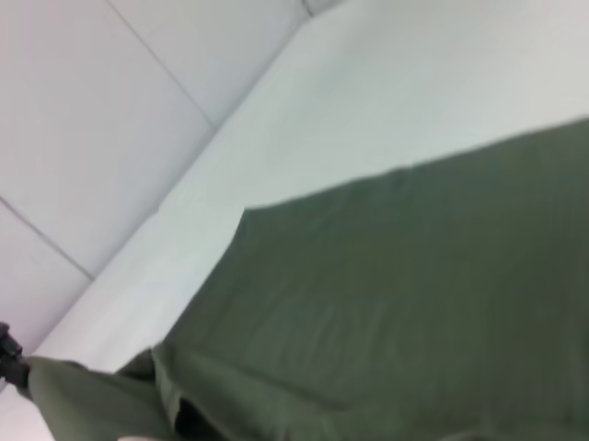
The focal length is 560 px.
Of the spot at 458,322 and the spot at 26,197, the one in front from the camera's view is the spot at 458,322.
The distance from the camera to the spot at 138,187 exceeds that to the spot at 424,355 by 654 millimetres.
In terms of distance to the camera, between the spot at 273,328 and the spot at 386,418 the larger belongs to the spot at 273,328.
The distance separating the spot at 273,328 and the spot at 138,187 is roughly 614 millimetres.
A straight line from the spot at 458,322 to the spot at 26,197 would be 772 millimetres long.
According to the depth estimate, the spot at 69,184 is 957 millimetres from the camera.
